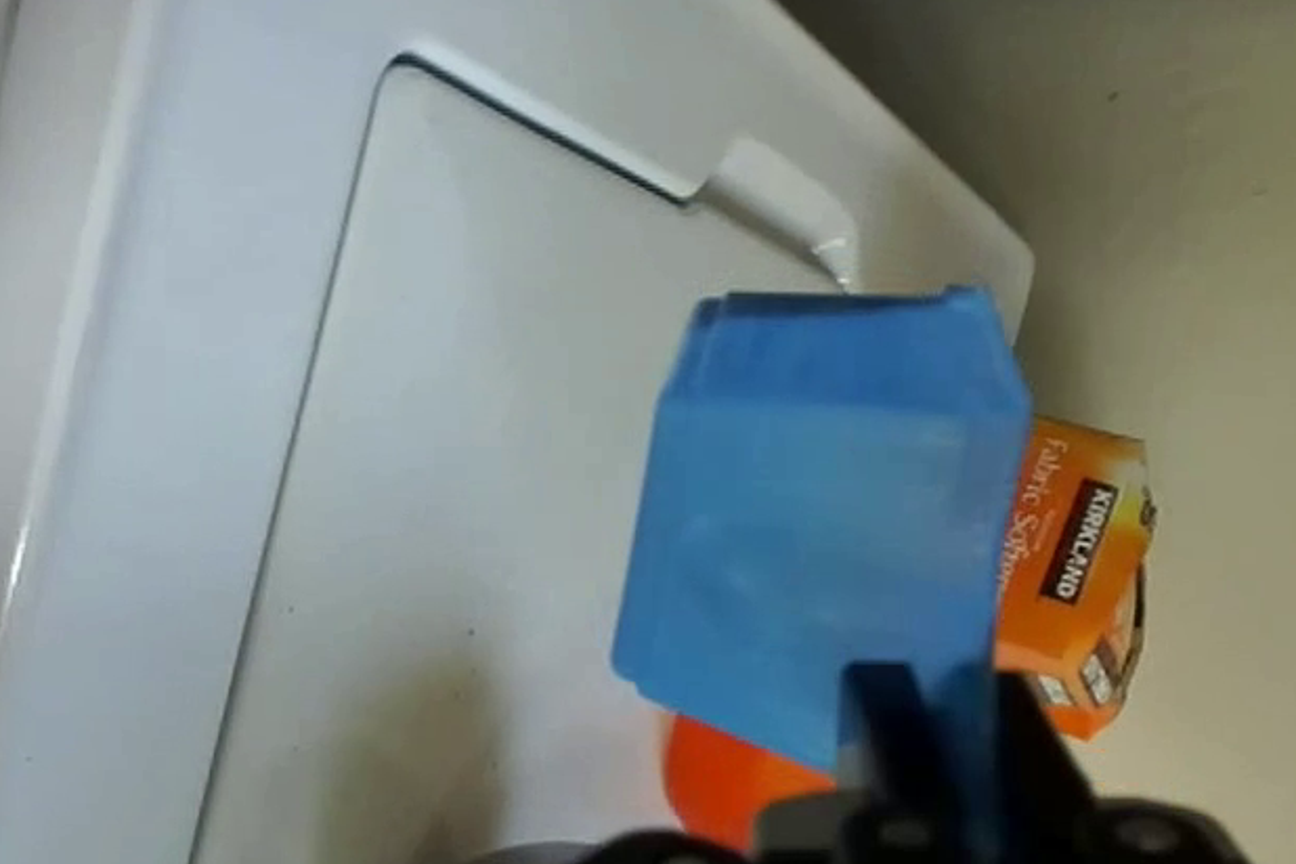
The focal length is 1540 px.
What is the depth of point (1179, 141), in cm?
92.6
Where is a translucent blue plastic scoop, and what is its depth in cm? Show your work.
Pixel: (835, 495)
Edges: (782, 756), (864, 297)
Size in pixels = sqrt((864 - 782)^2 + (756 - 297)^2) = 466 px
Physical size: about 5.4 cm
Depth = focal length * physical size / size in pixels = 1540 * 5.4 / 466 = 17.8 cm
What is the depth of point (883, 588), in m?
0.175
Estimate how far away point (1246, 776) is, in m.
0.906
